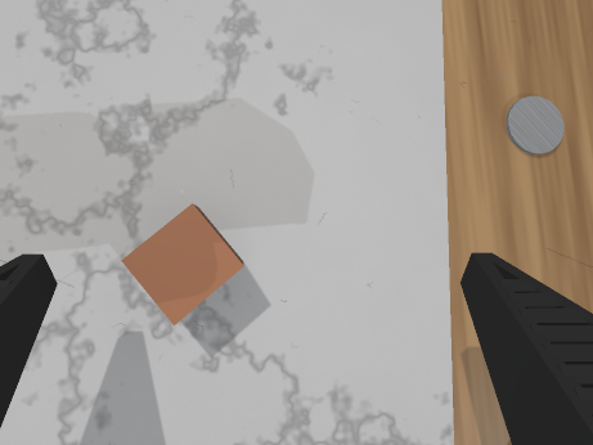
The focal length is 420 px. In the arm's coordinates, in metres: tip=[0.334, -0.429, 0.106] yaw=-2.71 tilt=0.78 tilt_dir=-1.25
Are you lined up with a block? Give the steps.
Block: at (183, 263)
Where the gripper would land if lowered straight down: (253, 258)
Error right in the image ≈ -0.021 m
Error up in the image ≈ 0.001 m
Image right, in the arm's axes = (cos(yaw), sin(yaw)) = (cos(-2.71), sin(-2.71)) = (-0.908, -0.418)
Image up, in the arm's axes = (-sin(yaw), cos(yaw)) = (0.418, -0.908)
Move = error right × image right + error up × image up = -0.021 × (-0.908, -0.418) + 0.001 × (0.418, -0.908) = (0.019, 0.008) m
Goal = tip + move = (0.334, -0.429) + (0.019, 0.008) = (0.353, -0.421) m
Length of the move = √(0.019² + 0.008²) = 0.021 m
Lined up (within 0.02 m)? 0.021 ≥ 0.02, so no
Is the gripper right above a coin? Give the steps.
Coin: at (534, 125)
Where the gripper would land if lowered straight down: (253, 258)
Error right in the image ≈ 0.102 m
Error up in the image ≈ 0.047 m
Image right, in the arm's axes = (cos(yaw), sin(yaw)) = (cos(-2.71), sin(-2.71)) = (-0.908, -0.418)
Image up, in the arm's axes = (-sin(yaw), cos(yaw)) = (0.418, -0.908)
Move = error right × image right + error up × image up = 0.102 × (-0.908, -0.418) + 0.047 × (0.418, -0.908) = (-0.073, -0.085) m
Goal = tip + move = (0.334, -0.429) + (-0.073, -0.085) = (0.261, -0.514) m
Length of the move = √((-0.073)² + (-0.085)²) = 0.112 m
Lined up (within 0.02 m)? 0.112 ≥ 0.02, so no
